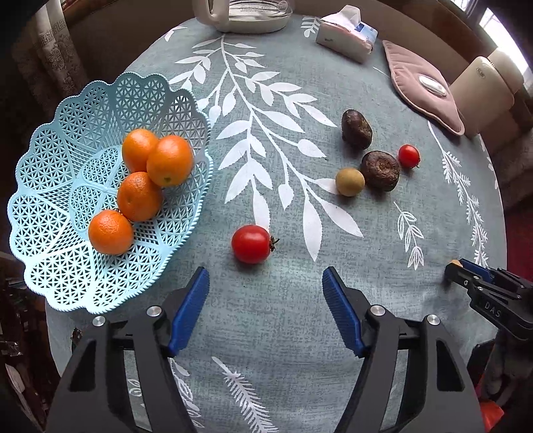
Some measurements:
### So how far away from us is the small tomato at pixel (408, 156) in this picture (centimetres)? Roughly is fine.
approx. 18 cm

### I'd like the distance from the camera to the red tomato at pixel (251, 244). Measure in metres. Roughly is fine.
approx. 0.14 m

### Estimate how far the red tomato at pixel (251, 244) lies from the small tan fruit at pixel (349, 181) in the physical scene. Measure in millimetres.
approx. 99 mm

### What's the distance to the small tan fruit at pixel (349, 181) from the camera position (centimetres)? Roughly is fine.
approx. 16 cm

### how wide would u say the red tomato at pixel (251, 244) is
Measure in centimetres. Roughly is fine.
approx. 3 cm

